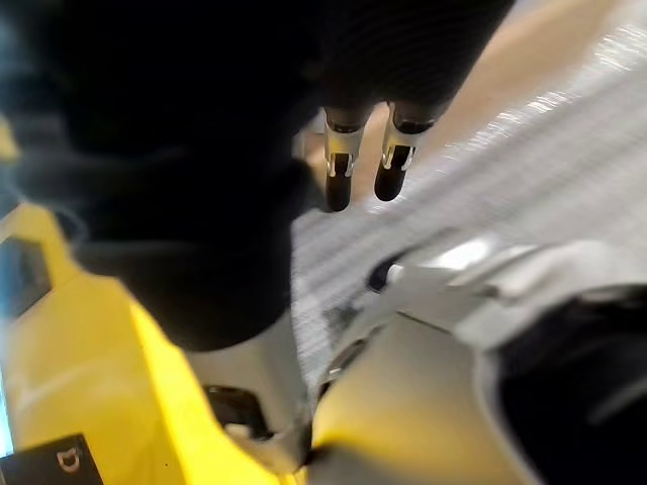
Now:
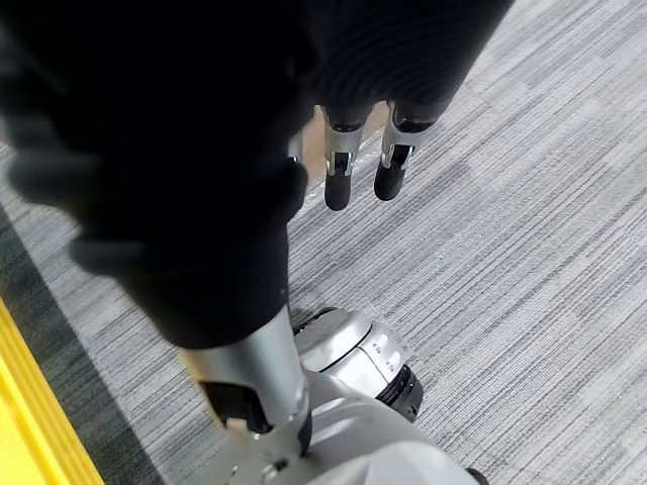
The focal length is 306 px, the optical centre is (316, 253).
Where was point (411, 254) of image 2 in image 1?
[600, 214]
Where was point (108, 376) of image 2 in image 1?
hidden
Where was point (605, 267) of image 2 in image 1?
out of view
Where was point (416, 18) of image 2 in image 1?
on the gripper
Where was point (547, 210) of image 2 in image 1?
out of view
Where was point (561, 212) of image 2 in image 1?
out of view
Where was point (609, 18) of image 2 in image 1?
out of view
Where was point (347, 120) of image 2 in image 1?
on the gripper
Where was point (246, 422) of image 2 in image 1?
on the gripper
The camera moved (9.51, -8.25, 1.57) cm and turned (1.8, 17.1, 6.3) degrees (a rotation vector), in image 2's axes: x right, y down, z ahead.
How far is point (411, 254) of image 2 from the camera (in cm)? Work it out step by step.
In image 1: (600, 214)
Lens distortion: small
With the camera's turn undone = (600, 214) rotated by (-1.8, -17.1, -6.3) degrees = (459, 209)
Shift in x = 459 - 411 = 48 px
Pixels from centre = 459 - 316 = 143 px
Depth = (focal length × move right - pixels from centre × move ahead) / shift = (306 × 9.51 - 143 × 1.57) / 48 = (2910.06 - 224.51) / 48 = 2685.55 / 48 = 55.9 cm
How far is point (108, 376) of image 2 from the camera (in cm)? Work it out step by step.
In image 1: hidden, so can't triangulate
Depth by eye ≈ 50.6 cm
